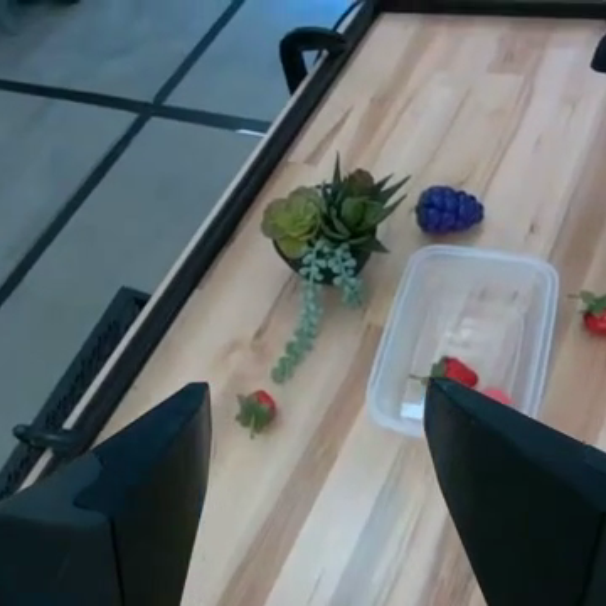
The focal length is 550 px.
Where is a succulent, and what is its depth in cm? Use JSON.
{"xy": [295, 211], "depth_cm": 51.3}
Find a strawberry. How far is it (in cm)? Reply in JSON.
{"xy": [256, 414], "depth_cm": 47.8}
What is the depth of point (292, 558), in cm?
43.2
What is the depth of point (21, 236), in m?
2.066
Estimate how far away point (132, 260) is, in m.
1.823
